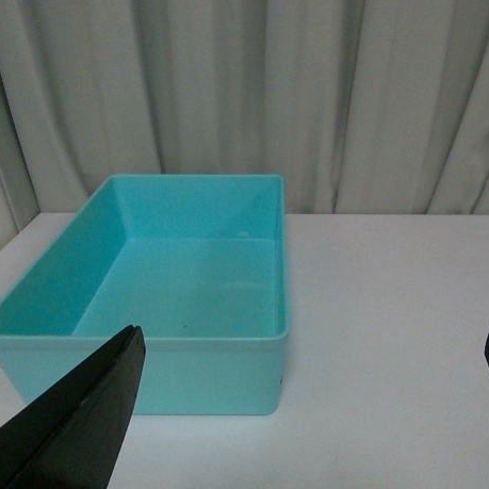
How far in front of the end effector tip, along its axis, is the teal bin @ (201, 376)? 156 millimetres.
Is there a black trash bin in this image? No.
